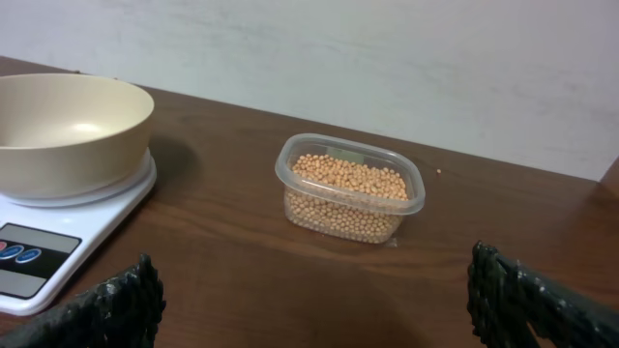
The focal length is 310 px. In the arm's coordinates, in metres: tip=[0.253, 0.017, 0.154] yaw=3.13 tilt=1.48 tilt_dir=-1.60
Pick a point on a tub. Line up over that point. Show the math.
Tub: at (289, 184)
Where the gripper would land: below the picture
Error right in the picture ≈ -0.002 m
Error up in the picture ≈ 0.196 m
Picture right, in the arm's axes = (cos(yaw), sin(yaw)) = (cos(3.13), sin(3.13)) = (-1.000, 0.012)
Picture up, in the arm's axes = (-sin(yaw), cos(yaw)) = (-0.012, -1.000)
Move = error right × picture right + error up × picture up = -0.002 × (-1.000, 0.012) + 0.196 × (-0.012, -1.000) = (0.000, -0.196) m
Target = tip + move = (0.253, 0.017) + (0.000, -0.196) = (0.253, -0.179) m
Length of the move = √(0.000² + (-0.196)²) = 0.196 m
Lined up before the move (within 0.02 m)? 0.196 ≥ 0.02, so no
